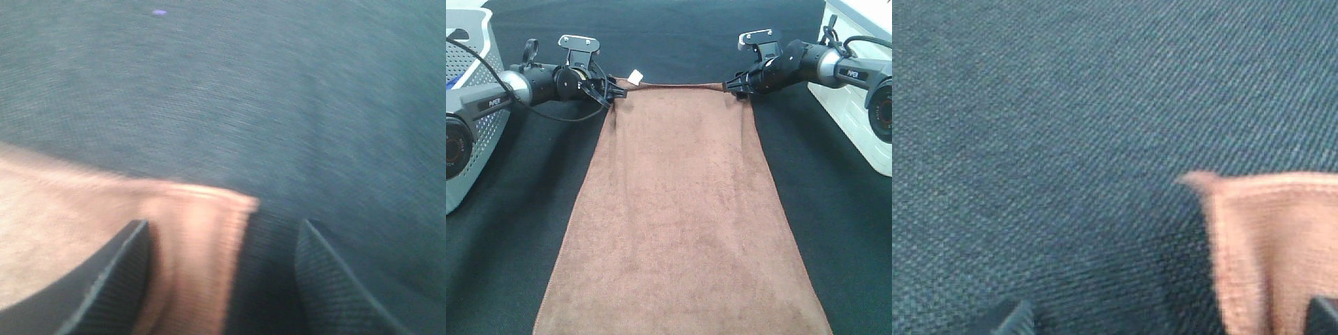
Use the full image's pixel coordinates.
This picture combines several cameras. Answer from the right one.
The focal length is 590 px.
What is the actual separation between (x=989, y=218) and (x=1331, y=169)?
0.09m

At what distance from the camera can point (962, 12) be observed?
204 millimetres

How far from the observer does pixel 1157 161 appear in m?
0.16

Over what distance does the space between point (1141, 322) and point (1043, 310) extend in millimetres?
24

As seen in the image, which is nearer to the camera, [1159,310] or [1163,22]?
[1159,310]

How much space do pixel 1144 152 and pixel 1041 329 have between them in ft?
0.18

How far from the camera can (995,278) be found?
0.15 metres

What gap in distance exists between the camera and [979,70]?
18.7cm

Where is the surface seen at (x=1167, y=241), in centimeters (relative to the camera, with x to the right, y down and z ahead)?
(1.3, 1.9, 14.9)

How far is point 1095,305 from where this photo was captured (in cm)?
14.2

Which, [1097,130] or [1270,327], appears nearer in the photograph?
[1270,327]

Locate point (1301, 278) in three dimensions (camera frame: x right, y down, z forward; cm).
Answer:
(4.3, 2.6, 13.4)

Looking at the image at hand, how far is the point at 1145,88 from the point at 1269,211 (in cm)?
5.6

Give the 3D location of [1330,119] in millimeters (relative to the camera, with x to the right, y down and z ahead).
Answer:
(61, -14, 164)

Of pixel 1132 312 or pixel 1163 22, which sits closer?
pixel 1132 312

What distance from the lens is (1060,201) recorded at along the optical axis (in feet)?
0.53

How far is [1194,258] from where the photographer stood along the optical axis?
0.14m

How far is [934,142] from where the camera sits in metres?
0.17

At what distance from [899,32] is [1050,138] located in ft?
0.22

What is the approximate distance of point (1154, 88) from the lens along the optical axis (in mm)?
178
